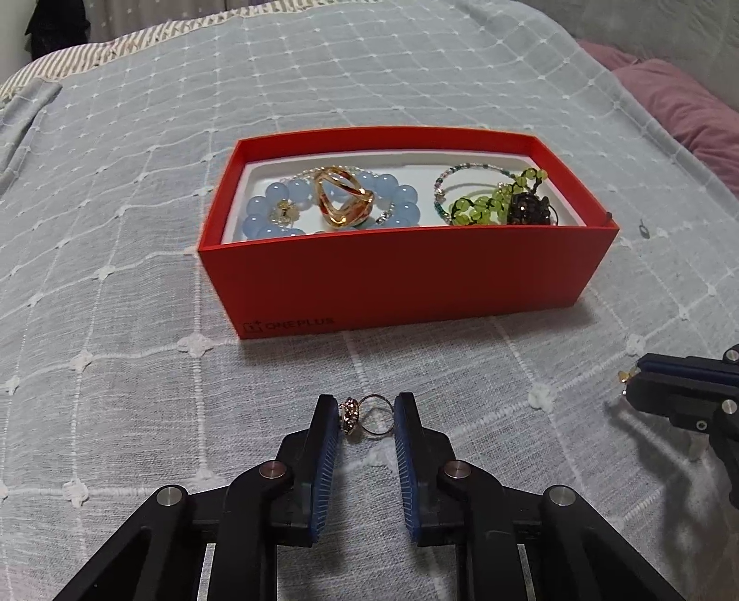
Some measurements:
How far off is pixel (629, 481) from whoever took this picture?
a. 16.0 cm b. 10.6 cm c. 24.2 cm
b
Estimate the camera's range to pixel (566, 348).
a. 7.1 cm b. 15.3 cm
b
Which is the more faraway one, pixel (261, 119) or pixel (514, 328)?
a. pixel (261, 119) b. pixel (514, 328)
a
